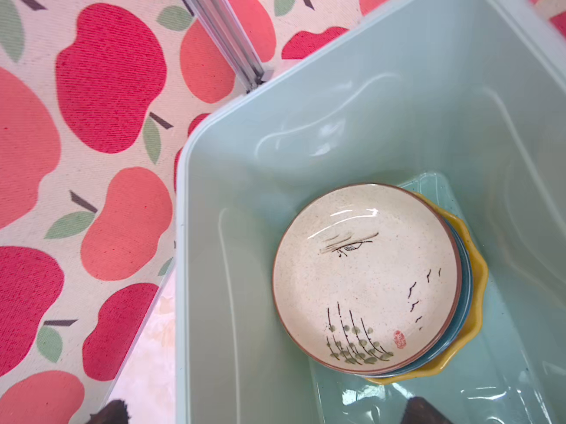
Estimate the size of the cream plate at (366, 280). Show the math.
Real size ≈ 17.6 cm
Edges: (322, 364), (421, 199)
Apparent size = √((421 − 322)² + (364 − 199)²) = 192 px
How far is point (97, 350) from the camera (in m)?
0.519
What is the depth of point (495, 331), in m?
0.274
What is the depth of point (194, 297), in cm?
22.0
